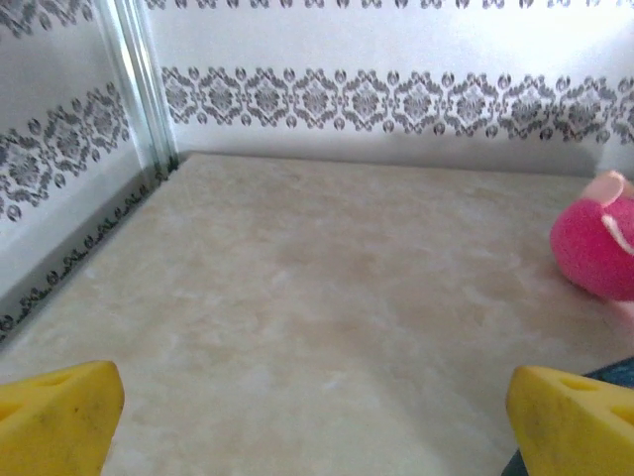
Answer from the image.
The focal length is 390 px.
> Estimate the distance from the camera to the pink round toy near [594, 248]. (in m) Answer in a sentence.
The pink round toy near [594, 248] sits about 0.269 meters away.
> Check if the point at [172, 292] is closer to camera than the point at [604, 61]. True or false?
true
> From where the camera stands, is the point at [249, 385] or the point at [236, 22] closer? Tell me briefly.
The point at [249, 385].
